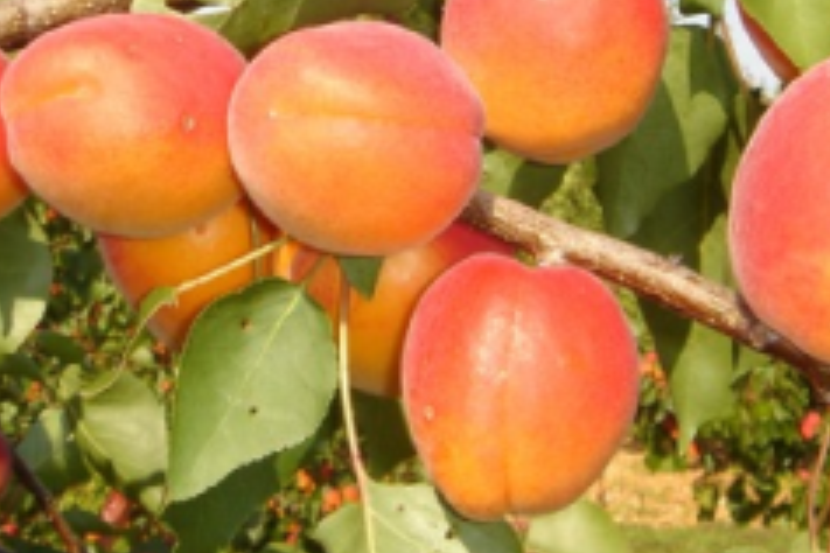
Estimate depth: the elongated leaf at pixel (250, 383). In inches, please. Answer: 15.7 in.
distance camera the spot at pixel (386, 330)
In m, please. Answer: 0.435 m.
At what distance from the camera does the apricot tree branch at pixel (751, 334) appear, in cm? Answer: 40.3 cm.
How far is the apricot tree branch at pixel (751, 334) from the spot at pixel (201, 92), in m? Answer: 0.111 m.
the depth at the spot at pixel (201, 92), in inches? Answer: 15.2 in.
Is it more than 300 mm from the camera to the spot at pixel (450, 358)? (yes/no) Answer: Yes.
